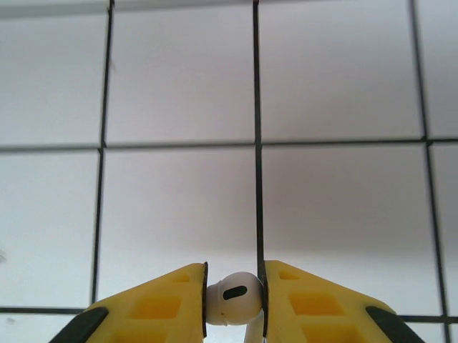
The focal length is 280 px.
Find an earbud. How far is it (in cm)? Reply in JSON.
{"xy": [234, 299], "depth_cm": 8.6}
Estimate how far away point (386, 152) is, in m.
0.167
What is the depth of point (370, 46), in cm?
17.7
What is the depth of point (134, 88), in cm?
18.5
